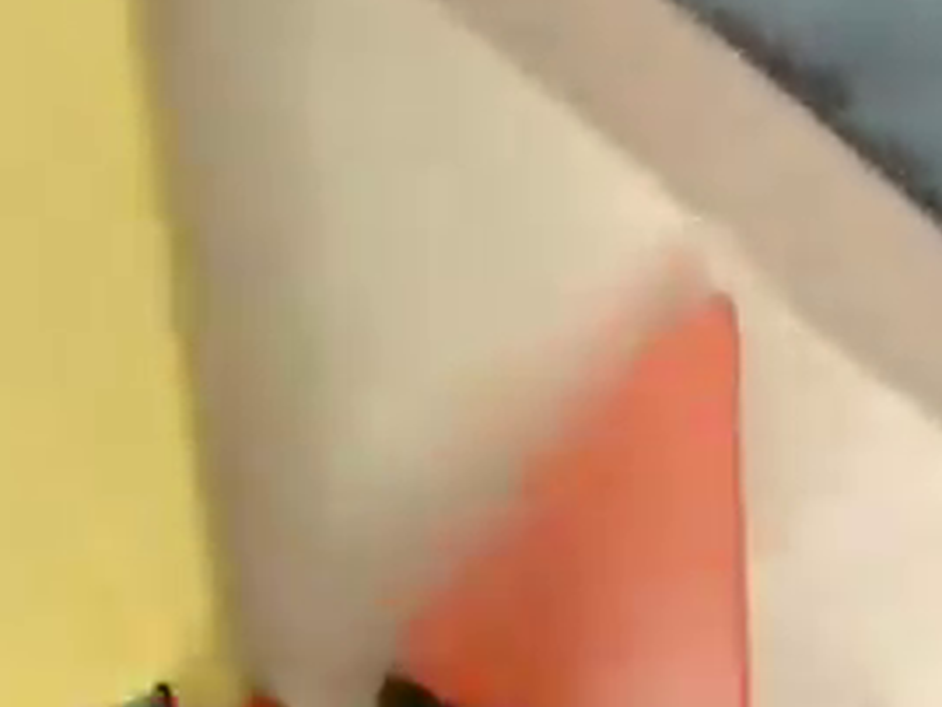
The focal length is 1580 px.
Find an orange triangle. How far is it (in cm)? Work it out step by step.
Position in the image: (593, 642)
Endpoints: (417, 614), (743, 608)
Apparent size = sqrt((743 - 417)^2 + (614 - 608)^2) = 326 px
True size ≈ 2.5 cm
Depth = focal length * true size / apparent size = 1580 * 2.5 / 326 = 12.1 cm
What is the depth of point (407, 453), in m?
0.119
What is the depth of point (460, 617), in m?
0.124
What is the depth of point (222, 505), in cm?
12.1
